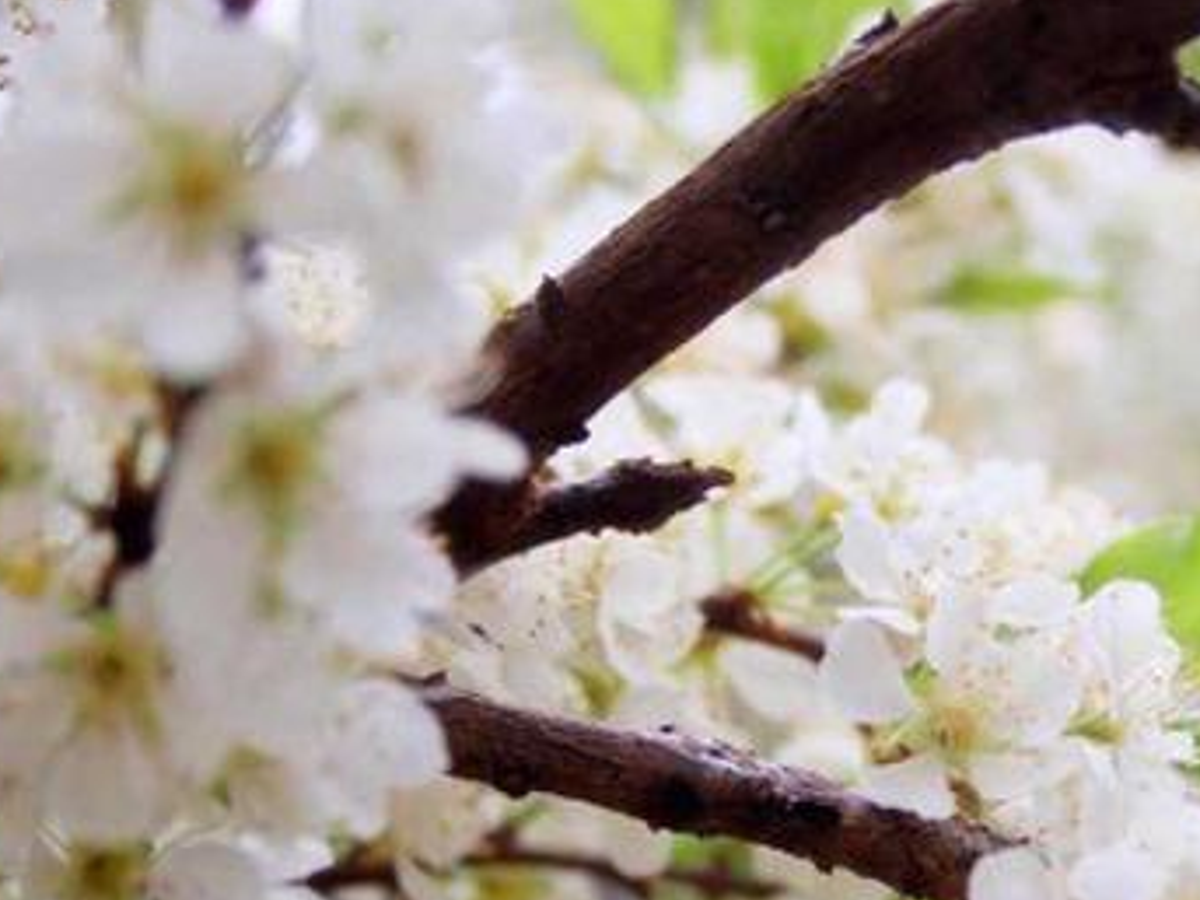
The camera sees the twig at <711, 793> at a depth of 38.6 cm.
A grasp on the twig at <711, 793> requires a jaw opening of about 0.8 cm.
